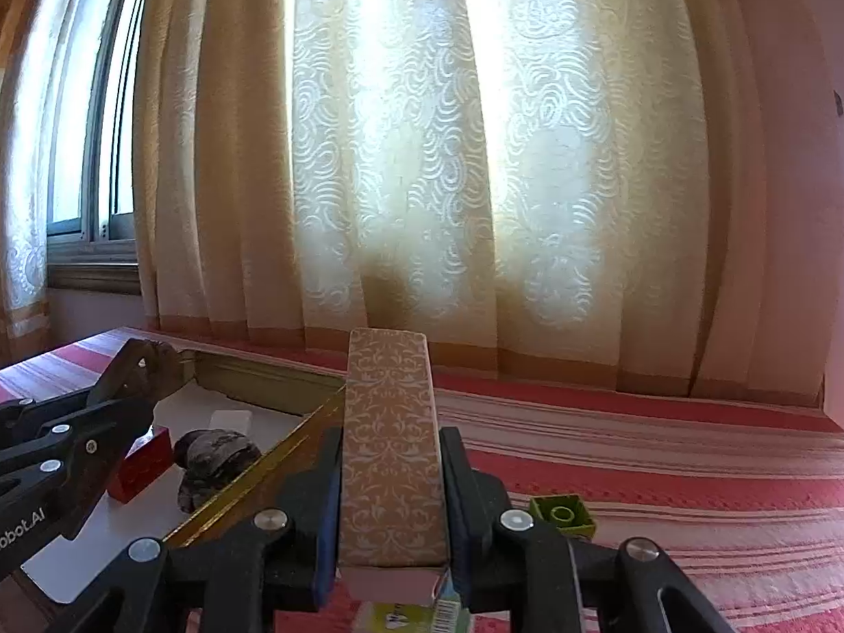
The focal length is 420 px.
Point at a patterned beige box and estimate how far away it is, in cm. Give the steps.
Location: (392, 442)
Edge pixels: (343, 450), (439, 453)
Apparent span = √((439 − 343)² + (453 − 450)²) = 96 px
Actual span ≈ 2.4 cm
Depth = focal length × actual span / apparent span = 420 × 2.4 / 96 = 10.5 cm
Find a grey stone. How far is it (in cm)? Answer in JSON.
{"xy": [216, 462], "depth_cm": 22.7}
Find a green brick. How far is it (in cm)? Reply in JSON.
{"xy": [562, 514], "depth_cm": 20.6}
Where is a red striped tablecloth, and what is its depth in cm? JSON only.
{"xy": [692, 510], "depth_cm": 23.8}
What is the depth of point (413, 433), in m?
0.107
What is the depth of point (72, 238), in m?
0.831
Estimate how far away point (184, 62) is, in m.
0.483
